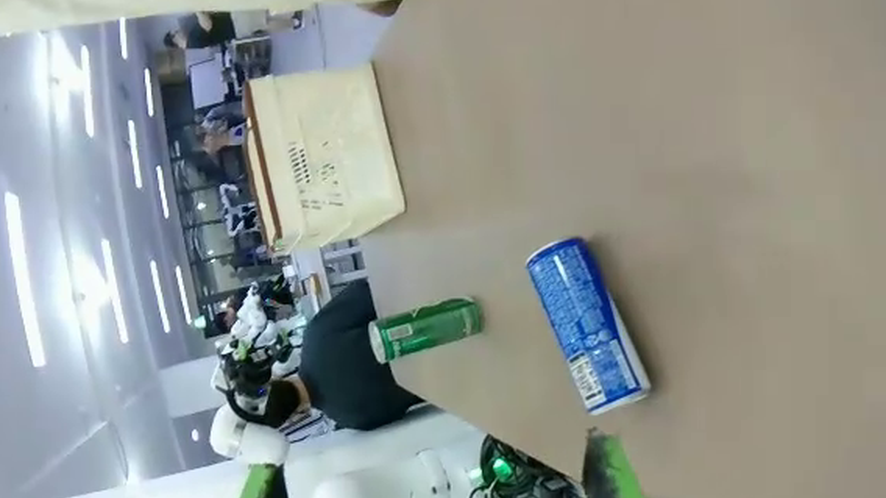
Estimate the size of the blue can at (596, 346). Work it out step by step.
Real span ≈ 13.1 cm
Opposite edges: (553, 244), (621, 403)
Apparent span = √((621 - 553)² + (403 - 244)²) = 173 px
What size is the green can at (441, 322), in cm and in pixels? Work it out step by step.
Real span ≈ 13.8 cm
Opposite edges: (372, 343), (480, 311)
Apparent span = √((480 - 372)² + (343 - 311)²) = 113 px
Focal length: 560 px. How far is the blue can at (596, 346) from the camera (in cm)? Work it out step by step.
Depth = focal length × real span / apparent span = 560 × 13.1 / 173 = 42.4 cm
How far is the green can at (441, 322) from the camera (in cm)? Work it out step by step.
Depth = focal length × real span / apparent span = 560 × 13.8 / 113 = 68.4 cm
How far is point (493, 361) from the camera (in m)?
0.696
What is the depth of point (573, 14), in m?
0.383
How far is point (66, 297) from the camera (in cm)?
321.0
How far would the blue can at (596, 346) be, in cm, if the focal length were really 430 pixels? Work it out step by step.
Depth = focal length × real span / apparent span = 430 × 13.1 / 173 = 32.6 cm
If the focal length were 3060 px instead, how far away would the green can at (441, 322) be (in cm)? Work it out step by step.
Depth = focal length × real span / apparent span = 3060 × 13.8 / 113 = 373.7 cm
